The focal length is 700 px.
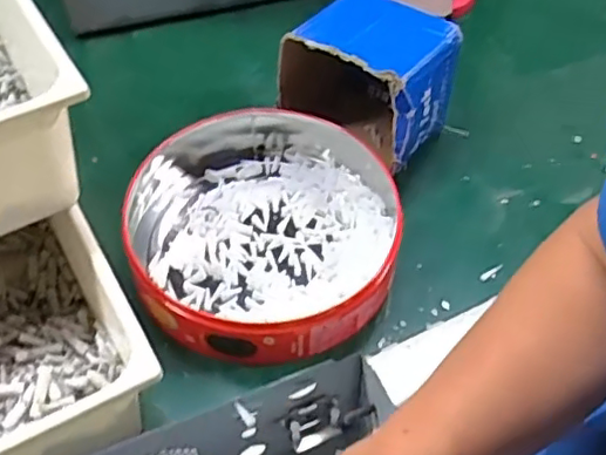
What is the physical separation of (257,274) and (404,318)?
5.43 inches

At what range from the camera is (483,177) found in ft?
2.37

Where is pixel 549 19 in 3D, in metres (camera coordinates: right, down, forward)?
(0.321, -0.271, 0.906)

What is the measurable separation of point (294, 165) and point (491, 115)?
22.8 centimetres

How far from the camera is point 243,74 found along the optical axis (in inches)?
32.39

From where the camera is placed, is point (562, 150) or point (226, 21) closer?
point (562, 150)

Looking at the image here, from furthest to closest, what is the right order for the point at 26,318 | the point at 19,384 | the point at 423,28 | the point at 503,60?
the point at 503,60
the point at 423,28
the point at 26,318
the point at 19,384

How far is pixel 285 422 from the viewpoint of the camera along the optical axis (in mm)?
473

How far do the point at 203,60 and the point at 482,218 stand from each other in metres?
0.37

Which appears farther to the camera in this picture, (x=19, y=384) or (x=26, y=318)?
(x=26, y=318)

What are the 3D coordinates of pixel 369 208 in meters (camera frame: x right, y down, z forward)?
(0.065, -0.019, 0.679)

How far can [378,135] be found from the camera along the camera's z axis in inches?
29.64

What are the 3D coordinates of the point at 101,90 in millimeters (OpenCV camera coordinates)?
(-224, -152, 777)

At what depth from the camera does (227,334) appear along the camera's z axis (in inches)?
21.72

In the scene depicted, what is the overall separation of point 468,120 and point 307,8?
0.29 m

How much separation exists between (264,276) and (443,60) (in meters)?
0.26

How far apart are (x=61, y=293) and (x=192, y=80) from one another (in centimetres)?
31.8

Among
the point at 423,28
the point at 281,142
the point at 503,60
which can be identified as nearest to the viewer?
the point at 423,28

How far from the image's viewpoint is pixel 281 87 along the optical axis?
0.69m

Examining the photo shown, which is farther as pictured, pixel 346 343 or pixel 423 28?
pixel 423 28

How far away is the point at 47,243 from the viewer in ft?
2.09

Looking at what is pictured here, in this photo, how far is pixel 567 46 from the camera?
34.54 inches

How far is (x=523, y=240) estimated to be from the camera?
66.8 cm
